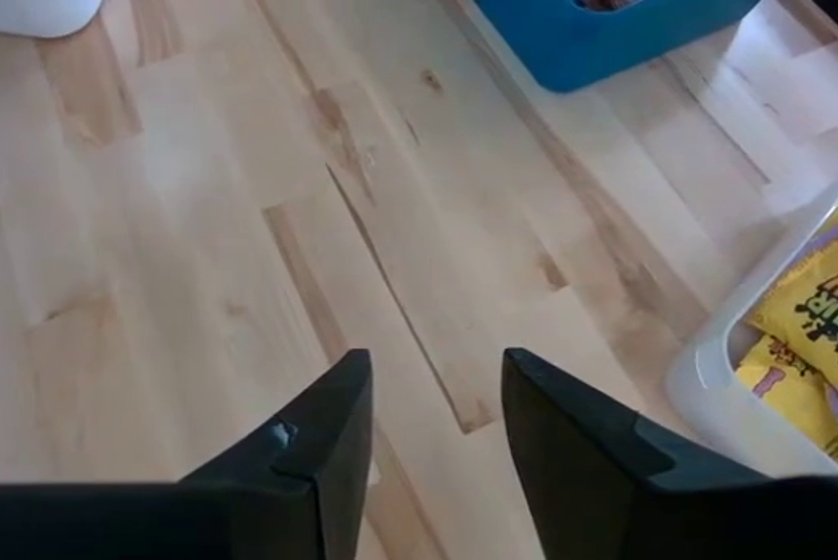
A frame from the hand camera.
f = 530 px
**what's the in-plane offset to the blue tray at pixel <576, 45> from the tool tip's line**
I'd say 8.4cm to the right and 7.8cm up.

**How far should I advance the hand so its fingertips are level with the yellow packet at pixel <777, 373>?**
About 12.3cm along the axis.

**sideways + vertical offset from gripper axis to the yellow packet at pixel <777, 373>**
Go 16.9cm to the right and 7.1cm down.

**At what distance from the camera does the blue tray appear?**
Maybe 28.4cm.

